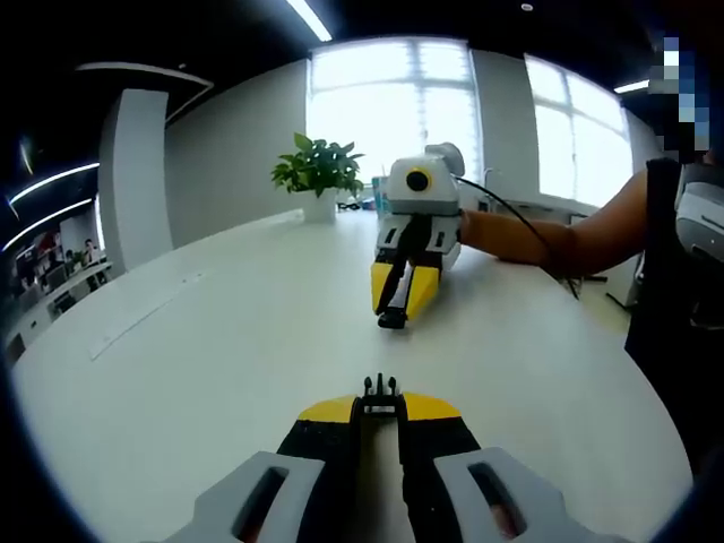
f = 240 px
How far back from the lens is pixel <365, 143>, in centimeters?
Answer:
203.8 centimeters
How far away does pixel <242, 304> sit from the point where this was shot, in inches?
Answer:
10.1 inches
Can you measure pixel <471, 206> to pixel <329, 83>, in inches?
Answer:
76.7 inches
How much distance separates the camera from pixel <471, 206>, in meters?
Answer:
2.024 meters
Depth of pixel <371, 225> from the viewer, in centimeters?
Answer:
71.0 centimeters
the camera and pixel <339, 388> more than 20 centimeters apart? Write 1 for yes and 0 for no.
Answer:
0
